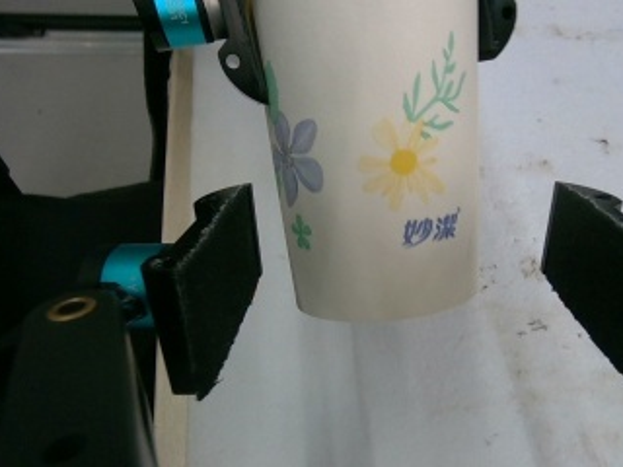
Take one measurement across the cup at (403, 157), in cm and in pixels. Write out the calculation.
Actual size ~ 4.5 cm
Endpoints: (273, 161), (475, 156)
Size in pixels = sqrt((475 - 273)**2 + (161 - 156)**2) = 202 px
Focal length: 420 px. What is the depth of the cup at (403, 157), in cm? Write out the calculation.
Distance = focal length * actual size / size in pixels = 420 * 4.5 / 202 = 9.4 cm
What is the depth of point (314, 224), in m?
0.091
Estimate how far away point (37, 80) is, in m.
1.084
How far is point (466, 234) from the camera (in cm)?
9.7
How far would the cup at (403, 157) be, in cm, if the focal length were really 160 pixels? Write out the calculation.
Distance = focal length * actual size / size in pixels = 160 * 4.5 / 202 = 3.6 cm
